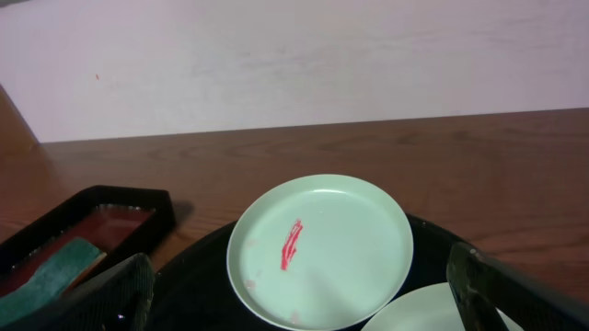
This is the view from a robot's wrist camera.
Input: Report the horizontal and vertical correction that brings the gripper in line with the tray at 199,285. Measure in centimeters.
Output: Translate 9.6 centimetres to the left and 17.0 centimetres down.
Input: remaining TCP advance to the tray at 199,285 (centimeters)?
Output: Estimated 15.4 centimetres.
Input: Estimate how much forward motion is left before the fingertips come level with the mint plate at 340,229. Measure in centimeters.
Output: Something like 19.0 centimetres.
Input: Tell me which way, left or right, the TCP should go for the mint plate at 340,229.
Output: Going by the photo, right.
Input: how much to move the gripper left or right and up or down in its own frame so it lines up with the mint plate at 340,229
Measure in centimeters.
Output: To line the gripper up with the mint plate at 340,229 in its own frame, it should move 5.1 centimetres to the right and 12.5 centimetres down.
